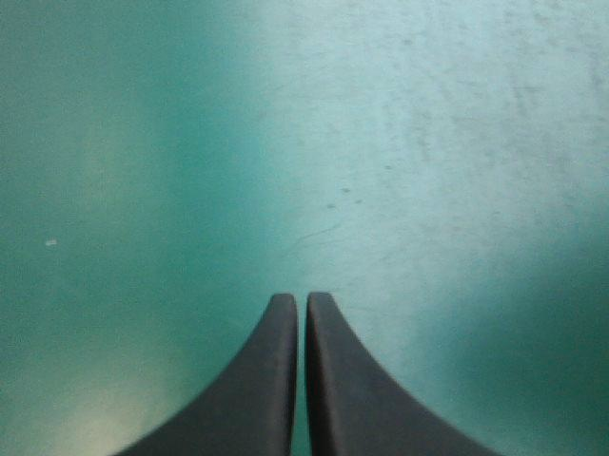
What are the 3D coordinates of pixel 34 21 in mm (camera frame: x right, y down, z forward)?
(-207, -143, 370)

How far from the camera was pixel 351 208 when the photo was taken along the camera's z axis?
298 millimetres

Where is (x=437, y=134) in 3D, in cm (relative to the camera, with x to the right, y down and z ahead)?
(9.1, -4.7, 31.4)

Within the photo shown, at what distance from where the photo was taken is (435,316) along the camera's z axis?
270mm

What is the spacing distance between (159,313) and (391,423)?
23.4cm

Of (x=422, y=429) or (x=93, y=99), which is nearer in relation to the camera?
(x=422, y=429)

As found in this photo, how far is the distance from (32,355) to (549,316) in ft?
0.96

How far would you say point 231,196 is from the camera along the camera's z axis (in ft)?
1.00

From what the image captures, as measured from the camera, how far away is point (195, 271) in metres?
0.29

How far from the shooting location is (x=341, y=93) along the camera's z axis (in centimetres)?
33.1

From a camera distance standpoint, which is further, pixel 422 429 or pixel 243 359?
pixel 243 359

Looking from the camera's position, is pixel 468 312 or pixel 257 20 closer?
pixel 468 312

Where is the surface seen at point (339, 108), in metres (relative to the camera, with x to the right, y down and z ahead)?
(0.027, -0.067, 0.326)

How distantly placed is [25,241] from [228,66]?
17.9 centimetres

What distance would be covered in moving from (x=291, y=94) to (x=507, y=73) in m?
0.15

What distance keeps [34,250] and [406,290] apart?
22.9cm

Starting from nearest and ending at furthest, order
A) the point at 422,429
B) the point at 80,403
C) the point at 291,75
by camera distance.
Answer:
the point at 422,429 → the point at 80,403 → the point at 291,75

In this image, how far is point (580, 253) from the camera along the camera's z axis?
28.0 centimetres

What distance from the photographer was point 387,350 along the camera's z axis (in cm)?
26.5

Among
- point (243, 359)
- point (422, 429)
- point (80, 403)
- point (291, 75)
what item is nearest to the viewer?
point (422, 429)

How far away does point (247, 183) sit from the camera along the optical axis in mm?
307

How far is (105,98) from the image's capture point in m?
0.34

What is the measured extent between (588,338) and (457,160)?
126mm
